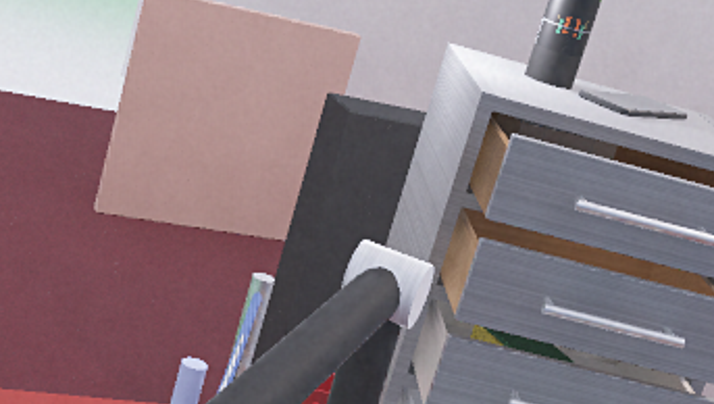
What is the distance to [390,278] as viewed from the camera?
111.6 centimetres

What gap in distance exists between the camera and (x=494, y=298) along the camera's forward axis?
1435 mm

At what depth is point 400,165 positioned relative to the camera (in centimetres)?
295.0

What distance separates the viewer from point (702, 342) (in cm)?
146.4

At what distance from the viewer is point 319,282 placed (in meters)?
2.98

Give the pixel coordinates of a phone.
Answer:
(631, 105)

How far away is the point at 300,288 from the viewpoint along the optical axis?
9.744 feet

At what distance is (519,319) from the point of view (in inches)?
56.82
